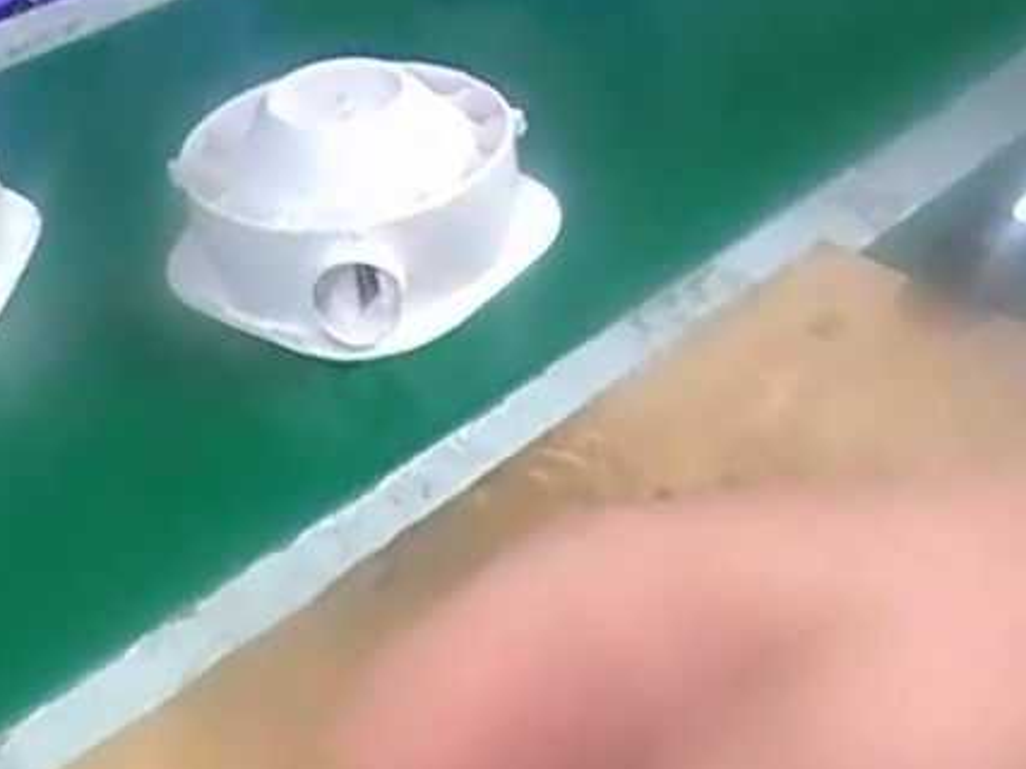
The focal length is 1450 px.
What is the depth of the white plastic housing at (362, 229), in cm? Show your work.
Edges: (185, 209), (561, 209)
Real span ≈ 14.3 cm
Span in pixels = 561 - 185 = 376 px
Depth = focal length × real span / span in pixels = 1450 × 14.3 / 376 = 55.1 cm
